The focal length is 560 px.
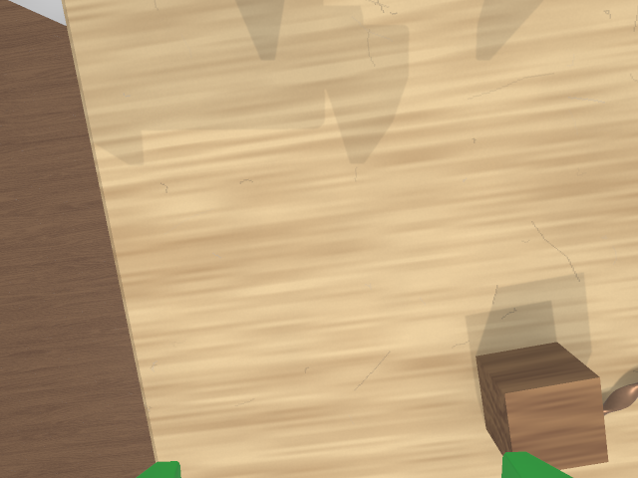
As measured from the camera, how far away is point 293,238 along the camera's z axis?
223mm

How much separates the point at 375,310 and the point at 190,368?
8.1 centimetres

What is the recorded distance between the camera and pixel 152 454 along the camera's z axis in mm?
1274

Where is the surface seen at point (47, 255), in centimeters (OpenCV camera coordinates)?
(-58.8, 3.6, 117.7)

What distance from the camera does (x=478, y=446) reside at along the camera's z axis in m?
0.24

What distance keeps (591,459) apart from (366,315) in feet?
0.32

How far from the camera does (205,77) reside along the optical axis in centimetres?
21.0

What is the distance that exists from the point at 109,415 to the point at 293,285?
46.97 inches

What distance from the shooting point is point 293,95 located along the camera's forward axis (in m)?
0.21

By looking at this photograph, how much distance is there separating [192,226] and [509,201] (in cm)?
12.5

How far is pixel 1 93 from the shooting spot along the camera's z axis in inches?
43.69

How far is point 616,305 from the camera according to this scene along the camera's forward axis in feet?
0.76

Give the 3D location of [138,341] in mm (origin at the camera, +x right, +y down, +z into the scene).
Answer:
(-75, 43, 229)

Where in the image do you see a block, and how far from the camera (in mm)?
[543,405], 203 mm

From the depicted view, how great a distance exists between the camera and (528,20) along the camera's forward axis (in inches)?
8.25
